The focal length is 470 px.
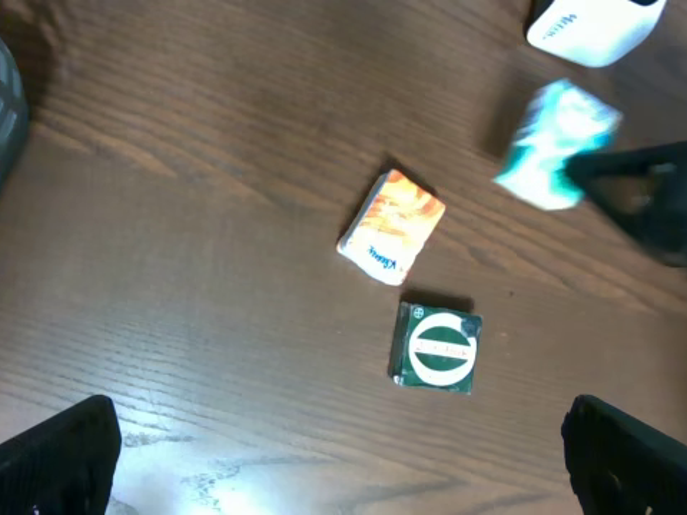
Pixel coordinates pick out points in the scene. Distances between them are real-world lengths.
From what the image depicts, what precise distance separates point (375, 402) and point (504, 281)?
0.494 feet

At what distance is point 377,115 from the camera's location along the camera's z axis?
378mm

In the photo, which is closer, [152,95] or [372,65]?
[152,95]

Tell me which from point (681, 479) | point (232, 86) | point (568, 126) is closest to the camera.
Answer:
point (681, 479)

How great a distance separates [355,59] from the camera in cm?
37.5

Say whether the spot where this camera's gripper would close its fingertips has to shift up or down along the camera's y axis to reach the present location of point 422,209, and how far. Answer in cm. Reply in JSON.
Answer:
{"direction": "up", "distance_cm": 7.0}

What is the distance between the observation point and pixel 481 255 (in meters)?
0.396

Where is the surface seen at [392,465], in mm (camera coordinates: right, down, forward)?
(39, 167, 372)

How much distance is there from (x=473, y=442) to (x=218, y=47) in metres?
0.376

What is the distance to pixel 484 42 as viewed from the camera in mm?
403

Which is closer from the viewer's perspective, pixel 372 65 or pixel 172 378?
pixel 172 378

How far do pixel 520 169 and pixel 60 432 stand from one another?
30.7 centimetres

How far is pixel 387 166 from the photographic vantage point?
0.378 m

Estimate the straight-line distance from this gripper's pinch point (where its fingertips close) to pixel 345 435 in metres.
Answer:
0.289

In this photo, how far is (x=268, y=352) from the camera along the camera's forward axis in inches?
13.86

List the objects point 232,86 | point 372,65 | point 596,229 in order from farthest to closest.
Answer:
point 596,229
point 372,65
point 232,86

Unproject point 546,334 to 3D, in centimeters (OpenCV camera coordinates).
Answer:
(17.7, 6.7, 40.8)

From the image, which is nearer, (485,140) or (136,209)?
(136,209)

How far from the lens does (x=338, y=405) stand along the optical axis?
14.31 inches

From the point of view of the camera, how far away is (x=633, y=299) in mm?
431

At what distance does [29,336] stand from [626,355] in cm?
49.1

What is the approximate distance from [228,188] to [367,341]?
0.525ft

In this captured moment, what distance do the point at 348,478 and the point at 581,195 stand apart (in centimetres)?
27.1

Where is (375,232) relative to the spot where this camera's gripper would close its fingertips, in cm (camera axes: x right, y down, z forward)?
(2.6, -5.2, 24.9)

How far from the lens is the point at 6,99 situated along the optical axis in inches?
10.85

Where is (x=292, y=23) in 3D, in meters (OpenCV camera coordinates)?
(-0.040, -0.184, 0.364)

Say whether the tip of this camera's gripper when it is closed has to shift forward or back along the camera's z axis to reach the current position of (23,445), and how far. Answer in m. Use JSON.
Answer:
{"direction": "back", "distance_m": 0.022}
